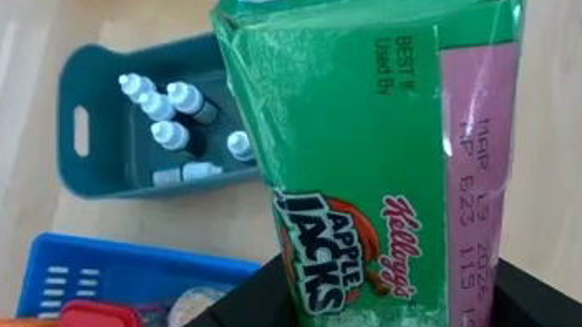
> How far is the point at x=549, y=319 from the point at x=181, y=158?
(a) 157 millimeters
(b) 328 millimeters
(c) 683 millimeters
b
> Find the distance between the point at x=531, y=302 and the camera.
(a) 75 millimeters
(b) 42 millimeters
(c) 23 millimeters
a
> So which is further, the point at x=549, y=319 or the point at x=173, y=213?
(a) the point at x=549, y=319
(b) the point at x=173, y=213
b
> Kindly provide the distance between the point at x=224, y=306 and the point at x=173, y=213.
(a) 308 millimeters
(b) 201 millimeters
a
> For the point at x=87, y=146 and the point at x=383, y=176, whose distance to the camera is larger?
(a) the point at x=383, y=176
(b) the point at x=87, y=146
b
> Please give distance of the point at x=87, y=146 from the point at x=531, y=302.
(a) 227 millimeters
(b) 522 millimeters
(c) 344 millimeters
c
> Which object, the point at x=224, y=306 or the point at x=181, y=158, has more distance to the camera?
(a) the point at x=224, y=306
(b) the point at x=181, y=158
b
